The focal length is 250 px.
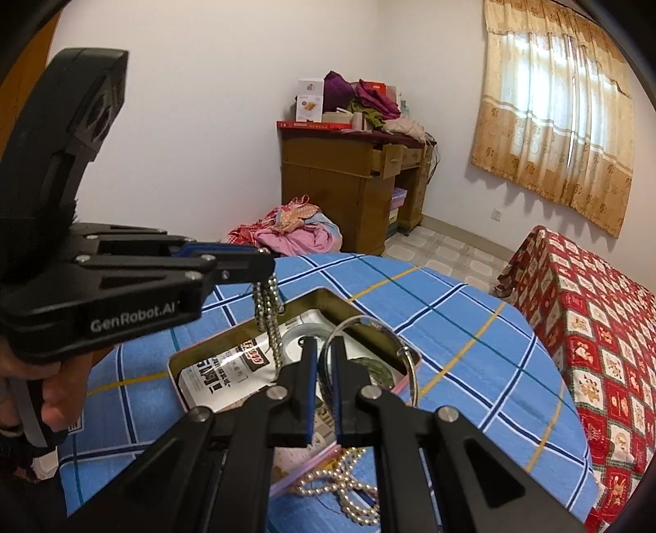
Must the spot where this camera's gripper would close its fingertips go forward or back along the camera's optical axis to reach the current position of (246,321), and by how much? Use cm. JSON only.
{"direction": "forward", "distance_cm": 11.5}

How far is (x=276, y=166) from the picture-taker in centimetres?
134.0

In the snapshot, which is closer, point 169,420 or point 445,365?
point 169,420

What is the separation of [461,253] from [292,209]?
1434 mm

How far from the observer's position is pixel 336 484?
0.145 m

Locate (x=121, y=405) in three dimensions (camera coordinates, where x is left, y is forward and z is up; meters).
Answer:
(0.202, 0.171, -0.128)

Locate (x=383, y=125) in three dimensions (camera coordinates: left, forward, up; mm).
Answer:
(-383, 1280, 932)

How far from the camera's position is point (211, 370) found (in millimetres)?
231

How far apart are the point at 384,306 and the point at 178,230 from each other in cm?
106.5

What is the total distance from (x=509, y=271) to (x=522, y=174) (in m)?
0.892

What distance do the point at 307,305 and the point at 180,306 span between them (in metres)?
0.227

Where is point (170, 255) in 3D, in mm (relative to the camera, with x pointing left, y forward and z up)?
(82, 121, 14)

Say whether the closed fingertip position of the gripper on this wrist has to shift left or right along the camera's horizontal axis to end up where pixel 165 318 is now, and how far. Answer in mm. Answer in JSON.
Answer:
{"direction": "left", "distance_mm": 55}

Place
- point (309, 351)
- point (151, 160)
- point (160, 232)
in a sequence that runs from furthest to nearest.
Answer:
point (151, 160)
point (160, 232)
point (309, 351)

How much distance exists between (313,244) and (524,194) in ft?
5.750

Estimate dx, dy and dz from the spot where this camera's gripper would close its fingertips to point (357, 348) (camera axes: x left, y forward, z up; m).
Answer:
(-0.040, 0.143, -0.041)

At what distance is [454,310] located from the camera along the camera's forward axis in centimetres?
32.3

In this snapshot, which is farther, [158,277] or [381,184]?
[381,184]

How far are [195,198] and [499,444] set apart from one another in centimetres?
128.3

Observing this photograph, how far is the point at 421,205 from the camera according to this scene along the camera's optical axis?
201.7 centimetres

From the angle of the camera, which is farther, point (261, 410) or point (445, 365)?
point (445, 365)

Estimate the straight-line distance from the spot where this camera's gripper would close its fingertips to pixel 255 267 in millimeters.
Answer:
59

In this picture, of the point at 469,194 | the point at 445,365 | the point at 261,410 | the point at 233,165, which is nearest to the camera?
the point at 261,410

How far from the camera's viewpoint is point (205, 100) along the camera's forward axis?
813 millimetres

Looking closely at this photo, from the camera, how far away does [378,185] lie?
1.185 meters

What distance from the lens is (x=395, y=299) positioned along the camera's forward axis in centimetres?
34.2

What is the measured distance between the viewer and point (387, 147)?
3.288ft
